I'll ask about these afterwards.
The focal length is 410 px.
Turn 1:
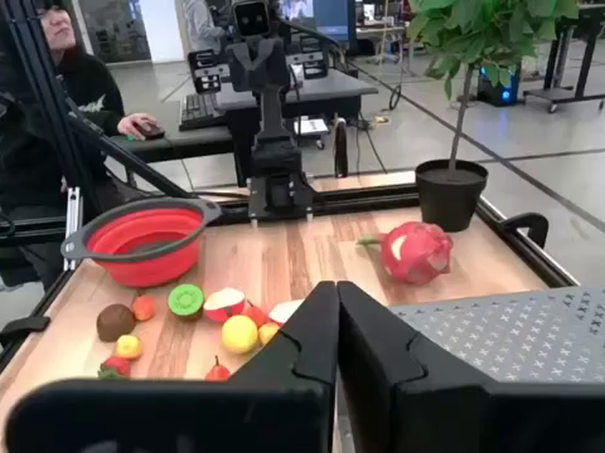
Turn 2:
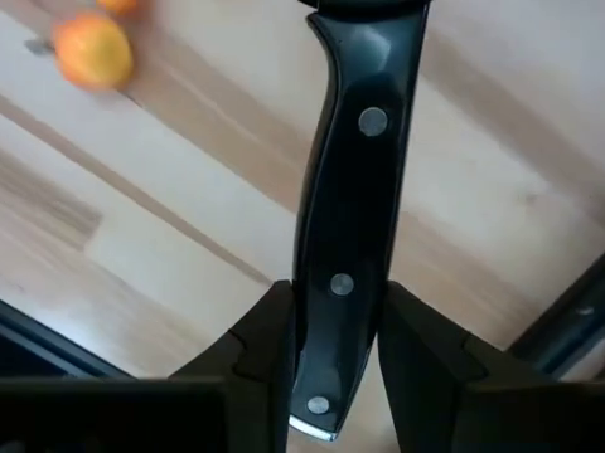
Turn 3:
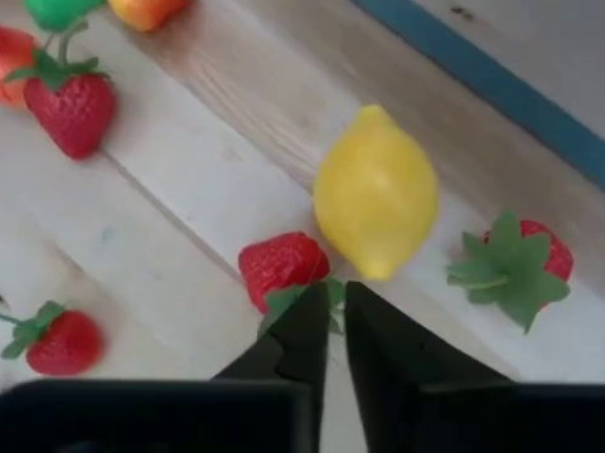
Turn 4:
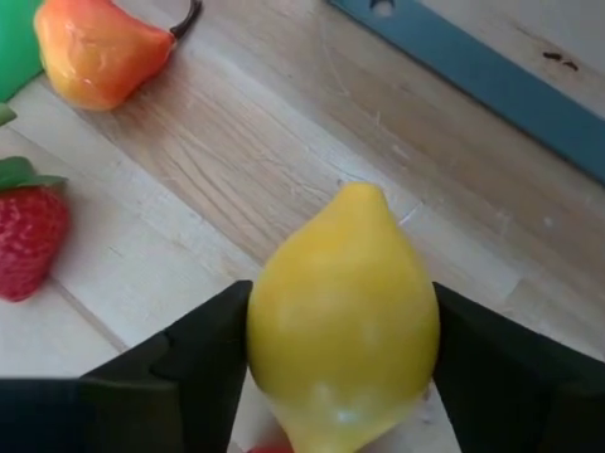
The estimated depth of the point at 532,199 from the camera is 5 in.
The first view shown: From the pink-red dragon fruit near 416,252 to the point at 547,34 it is 13 in.
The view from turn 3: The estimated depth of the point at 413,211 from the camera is 5 in.
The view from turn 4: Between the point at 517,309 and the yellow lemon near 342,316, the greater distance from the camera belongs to the point at 517,309.
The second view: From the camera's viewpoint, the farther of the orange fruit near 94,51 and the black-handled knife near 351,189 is the orange fruit.
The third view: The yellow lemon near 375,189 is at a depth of 5 in.
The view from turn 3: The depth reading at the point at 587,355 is 6 in.
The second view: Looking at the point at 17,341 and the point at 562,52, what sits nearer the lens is the point at 562,52.
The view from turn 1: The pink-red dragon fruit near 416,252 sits 21 in from the camera.
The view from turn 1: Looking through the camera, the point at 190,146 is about 45 in away.
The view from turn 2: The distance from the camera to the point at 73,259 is 9 in.
